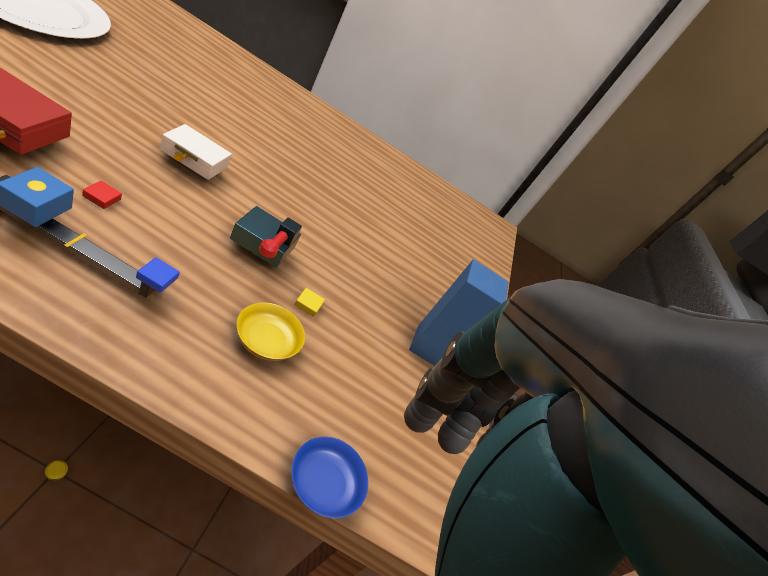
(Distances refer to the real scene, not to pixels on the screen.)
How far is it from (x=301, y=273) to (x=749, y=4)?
2.650m

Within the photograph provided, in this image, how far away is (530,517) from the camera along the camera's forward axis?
8.1 cm

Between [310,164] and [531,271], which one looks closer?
[310,164]

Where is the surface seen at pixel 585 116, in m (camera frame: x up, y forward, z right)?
(0.560, 1.603, 0.658)

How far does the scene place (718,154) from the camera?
8.635ft

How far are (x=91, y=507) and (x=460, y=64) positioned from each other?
65.24 inches

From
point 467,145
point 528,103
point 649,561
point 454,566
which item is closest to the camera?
point 649,561

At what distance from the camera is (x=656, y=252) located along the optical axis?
258.8 centimetres

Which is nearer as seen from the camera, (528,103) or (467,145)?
(528,103)

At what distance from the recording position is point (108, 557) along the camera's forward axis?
3.496 ft

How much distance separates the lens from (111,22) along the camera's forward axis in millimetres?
1108

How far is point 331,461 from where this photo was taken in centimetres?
62.5

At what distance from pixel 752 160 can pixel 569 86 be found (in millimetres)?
1671

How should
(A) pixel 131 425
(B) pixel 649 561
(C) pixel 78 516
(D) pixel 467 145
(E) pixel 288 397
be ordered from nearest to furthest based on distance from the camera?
1. (B) pixel 649 561
2. (A) pixel 131 425
3. (E) pixel 288 397
4. (C) pixel 78 516
5. (D) pixel 467 145

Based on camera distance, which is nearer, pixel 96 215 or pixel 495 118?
pixel 96 215

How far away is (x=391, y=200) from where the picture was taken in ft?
3.825

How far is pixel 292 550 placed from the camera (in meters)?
1.252

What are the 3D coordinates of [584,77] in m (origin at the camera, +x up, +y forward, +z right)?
(0.681, 1.586, 0.649)

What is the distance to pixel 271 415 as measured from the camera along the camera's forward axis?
637 mm

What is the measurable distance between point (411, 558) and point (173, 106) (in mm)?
932

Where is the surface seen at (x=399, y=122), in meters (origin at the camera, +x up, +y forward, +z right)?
(0.619, 1.835, 0.058)

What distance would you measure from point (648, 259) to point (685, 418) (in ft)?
9.769

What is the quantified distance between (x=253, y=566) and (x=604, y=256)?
2.731 meters
